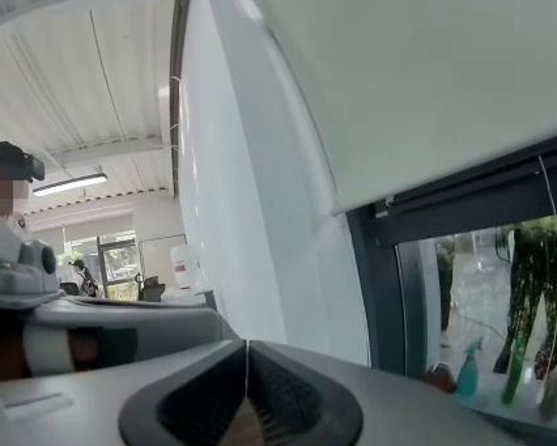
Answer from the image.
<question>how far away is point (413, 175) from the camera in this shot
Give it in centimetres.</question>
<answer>The depth is 30.7 centimetres.</answer>
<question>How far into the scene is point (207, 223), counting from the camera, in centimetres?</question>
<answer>It's roughly 98.1 centimetres from the lens.</answer>
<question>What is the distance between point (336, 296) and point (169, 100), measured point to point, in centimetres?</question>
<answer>The distance is about 225.1 centimetres.</answer>
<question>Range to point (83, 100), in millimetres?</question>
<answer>Maybe 1280 millimetres.</answer>
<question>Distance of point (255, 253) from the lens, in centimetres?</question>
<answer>Estimated at 43.8 centimetres.</answer>
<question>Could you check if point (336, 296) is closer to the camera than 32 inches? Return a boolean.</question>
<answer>True</answer>
